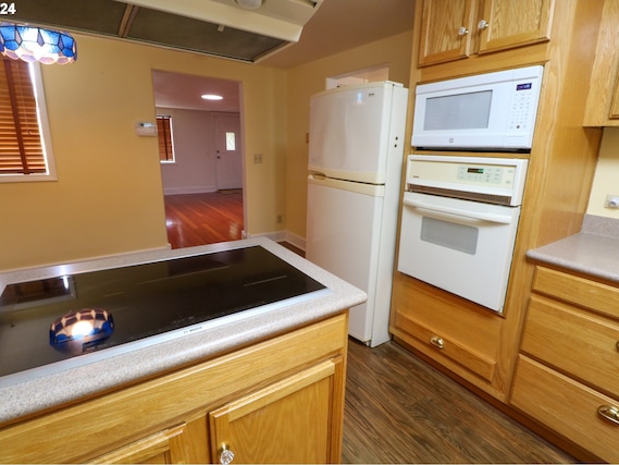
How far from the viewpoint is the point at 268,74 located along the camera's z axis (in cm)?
400

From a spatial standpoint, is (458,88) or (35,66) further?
(35,66)

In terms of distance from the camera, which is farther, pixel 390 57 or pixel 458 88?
pixel 390 57

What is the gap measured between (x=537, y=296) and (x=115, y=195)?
11.9ft

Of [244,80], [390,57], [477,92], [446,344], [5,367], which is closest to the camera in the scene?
[5,367]

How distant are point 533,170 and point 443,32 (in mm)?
843

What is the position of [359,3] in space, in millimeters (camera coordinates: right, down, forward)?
(333, -1515, 2160)

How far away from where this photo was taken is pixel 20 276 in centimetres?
106

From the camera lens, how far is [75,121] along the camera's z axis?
10.0 ft

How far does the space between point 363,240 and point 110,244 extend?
2793 mm

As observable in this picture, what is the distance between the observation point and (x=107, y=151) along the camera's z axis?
10.6 ft

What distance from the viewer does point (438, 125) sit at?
171 centimetres

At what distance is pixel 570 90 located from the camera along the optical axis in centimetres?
135

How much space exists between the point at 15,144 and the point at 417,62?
11.0 feet

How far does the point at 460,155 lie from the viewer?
65.2 inches

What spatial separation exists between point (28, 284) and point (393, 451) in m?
1.55

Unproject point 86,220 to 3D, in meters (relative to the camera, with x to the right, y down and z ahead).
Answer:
(-2.22, -0.12, 3.28)

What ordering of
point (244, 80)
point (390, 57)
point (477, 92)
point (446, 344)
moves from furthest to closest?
point (244, 80) → point (390, 57) → point (446, 344) → point (477, 92)

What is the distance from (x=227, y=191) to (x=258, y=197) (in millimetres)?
4717

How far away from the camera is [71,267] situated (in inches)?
44.5

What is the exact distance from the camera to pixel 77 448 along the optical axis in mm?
641

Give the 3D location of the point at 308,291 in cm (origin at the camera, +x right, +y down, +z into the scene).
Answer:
(0, 18, 97)

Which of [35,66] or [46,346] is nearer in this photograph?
[46,346]
